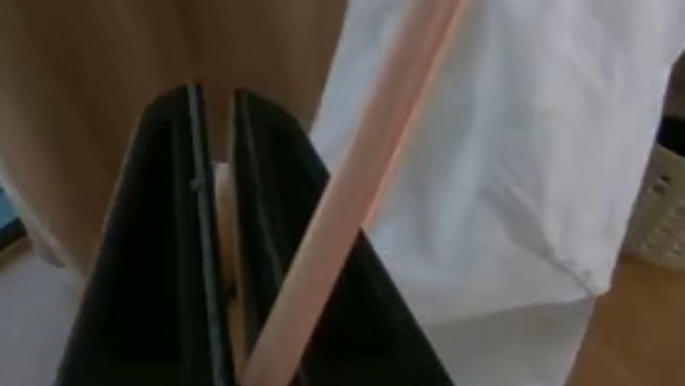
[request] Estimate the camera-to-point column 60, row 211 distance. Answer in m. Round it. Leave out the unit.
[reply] 1.03
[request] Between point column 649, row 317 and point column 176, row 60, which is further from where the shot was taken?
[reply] point column 649, row 317
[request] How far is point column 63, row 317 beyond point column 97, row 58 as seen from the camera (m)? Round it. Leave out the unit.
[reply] 0.34
